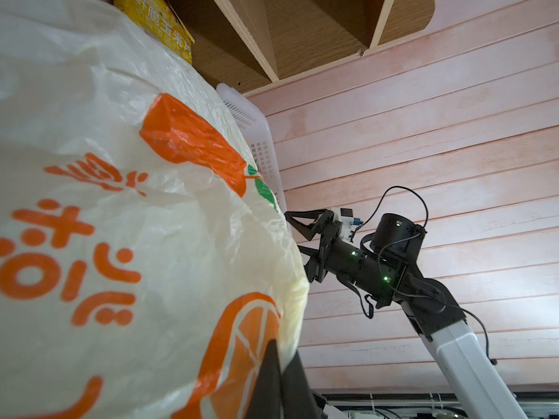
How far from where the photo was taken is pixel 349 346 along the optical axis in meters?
0.655

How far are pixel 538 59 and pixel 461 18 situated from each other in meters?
0.173

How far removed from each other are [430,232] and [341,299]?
278 millimetres

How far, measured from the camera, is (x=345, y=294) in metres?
0.638

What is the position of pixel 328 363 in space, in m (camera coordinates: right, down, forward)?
(0.144, 0.421, 0.675)

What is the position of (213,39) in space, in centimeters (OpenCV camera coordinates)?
(-10.9, -26.0, 39.4)

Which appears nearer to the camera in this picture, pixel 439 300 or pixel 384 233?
pixel 439 300

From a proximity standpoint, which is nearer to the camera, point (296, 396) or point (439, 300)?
point (296, 396)

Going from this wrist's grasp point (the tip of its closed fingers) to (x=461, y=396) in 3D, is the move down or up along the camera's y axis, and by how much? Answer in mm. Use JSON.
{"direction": "down", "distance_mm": 174}

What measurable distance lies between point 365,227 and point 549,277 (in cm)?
41.6

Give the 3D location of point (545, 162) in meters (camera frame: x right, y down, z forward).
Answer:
(0.576, -0.094, 0.511)

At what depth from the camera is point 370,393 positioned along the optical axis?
644mm

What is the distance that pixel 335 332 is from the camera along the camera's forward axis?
65.8cm

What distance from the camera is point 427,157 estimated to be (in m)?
0.556

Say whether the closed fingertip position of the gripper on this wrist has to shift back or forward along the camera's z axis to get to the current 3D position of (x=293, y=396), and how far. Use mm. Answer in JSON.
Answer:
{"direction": "back", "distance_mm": 29}

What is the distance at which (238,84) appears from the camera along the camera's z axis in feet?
1.309

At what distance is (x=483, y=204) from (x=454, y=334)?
1.240 ft

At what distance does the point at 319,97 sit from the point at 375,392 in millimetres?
756

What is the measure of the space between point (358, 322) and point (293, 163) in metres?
0.444

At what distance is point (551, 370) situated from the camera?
554 millimetres

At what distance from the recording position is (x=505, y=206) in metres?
0.537

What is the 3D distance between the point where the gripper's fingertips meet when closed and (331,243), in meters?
0.311

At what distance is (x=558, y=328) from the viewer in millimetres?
543

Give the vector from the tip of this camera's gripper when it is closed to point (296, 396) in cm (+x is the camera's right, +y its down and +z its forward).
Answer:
(0.5, -0.5, -2.9)

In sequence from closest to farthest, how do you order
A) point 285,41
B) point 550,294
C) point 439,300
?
point 439,300, point 285,41, point 550,294

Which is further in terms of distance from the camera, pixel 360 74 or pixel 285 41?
pixel 360 74

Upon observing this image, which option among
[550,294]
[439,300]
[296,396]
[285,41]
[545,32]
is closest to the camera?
[296,396]
